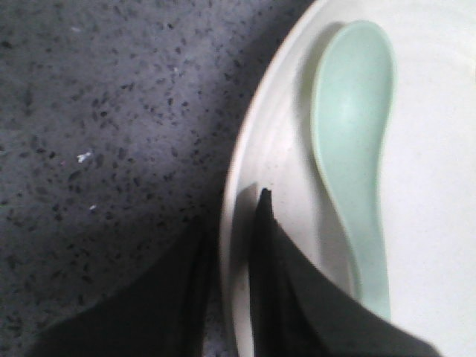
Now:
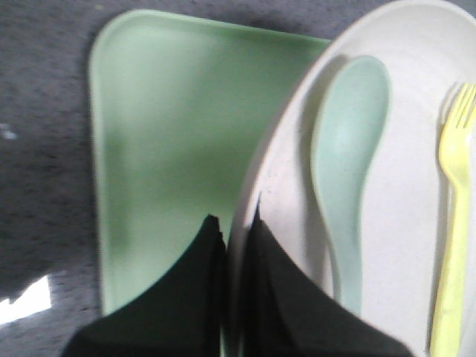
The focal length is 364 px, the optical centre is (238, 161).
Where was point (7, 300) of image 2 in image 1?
out of view
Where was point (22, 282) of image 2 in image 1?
out of view
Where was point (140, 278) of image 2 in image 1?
out of view
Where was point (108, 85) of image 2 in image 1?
out of view
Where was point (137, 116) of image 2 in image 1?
out of view
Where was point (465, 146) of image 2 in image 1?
out of view
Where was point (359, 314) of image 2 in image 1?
out of view
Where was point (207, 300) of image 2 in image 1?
on the gripper
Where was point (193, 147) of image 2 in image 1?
out of view
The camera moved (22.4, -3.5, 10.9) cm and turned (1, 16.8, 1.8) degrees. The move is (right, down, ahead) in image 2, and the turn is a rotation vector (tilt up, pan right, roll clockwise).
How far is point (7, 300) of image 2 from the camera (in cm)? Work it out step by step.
Same point in image 1: out of view, so can't triangulate
Depth by eye ≈ 15.7 cm
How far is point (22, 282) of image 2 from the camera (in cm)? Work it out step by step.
Same point in image 1: out of view, so can't triangulate
Depth by eye ≈ 16.1 cm
